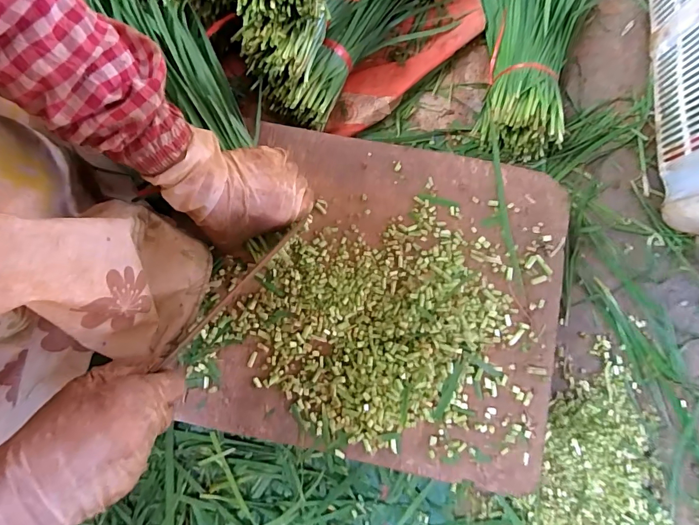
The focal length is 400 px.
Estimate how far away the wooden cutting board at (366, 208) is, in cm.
42.0
